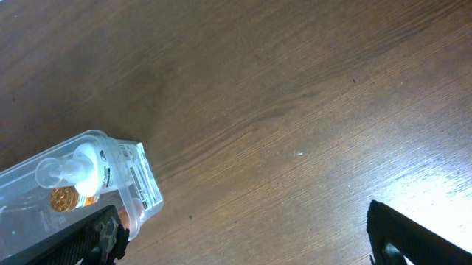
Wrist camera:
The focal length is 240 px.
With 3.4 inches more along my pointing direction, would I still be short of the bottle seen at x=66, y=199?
Yep.
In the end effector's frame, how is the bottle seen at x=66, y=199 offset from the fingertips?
The fingertips will meet the bottle seen at x=66, y=199 after a gripper-frame move of 224 millimetres left, 143 millimetres down and 176 millimetres forward.
